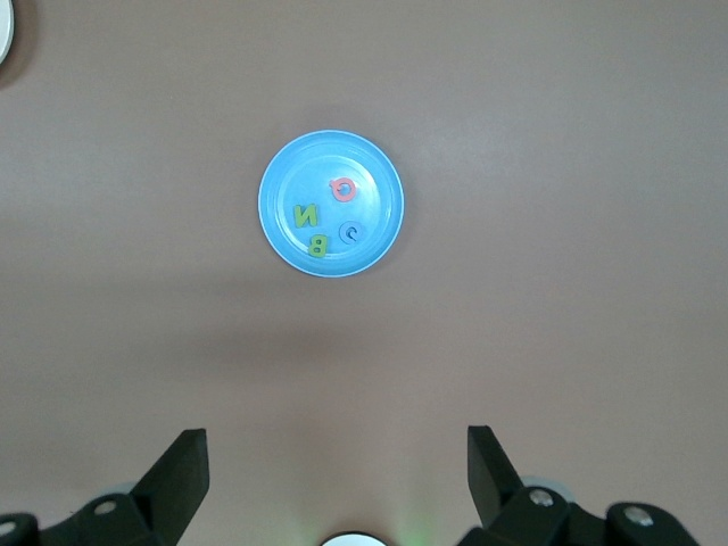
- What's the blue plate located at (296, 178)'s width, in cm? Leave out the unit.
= 19.8
